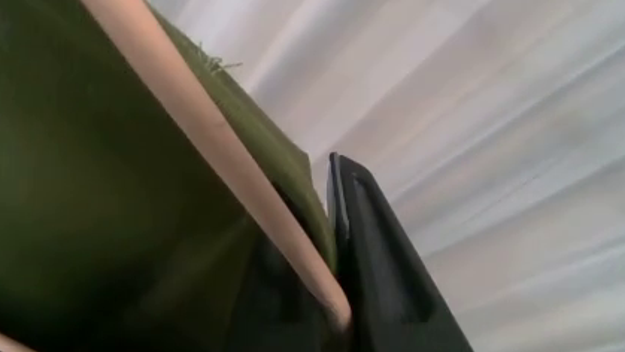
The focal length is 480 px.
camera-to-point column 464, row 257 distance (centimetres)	123.3
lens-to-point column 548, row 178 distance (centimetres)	103.7
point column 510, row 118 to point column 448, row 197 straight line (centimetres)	24.3
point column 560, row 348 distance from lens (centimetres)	124.9
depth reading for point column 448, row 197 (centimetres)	116.3
